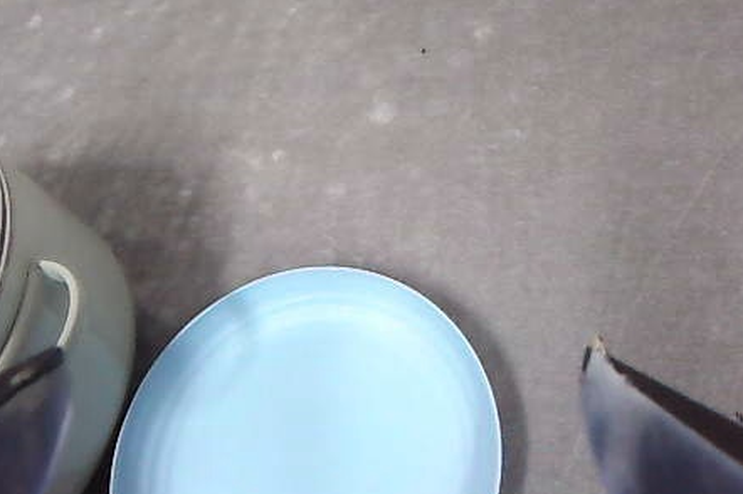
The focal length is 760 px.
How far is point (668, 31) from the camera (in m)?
0.462
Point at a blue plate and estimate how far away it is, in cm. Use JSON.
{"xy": [315, 424], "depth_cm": 39.9}
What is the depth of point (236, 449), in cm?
40.5
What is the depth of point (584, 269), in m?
0.400
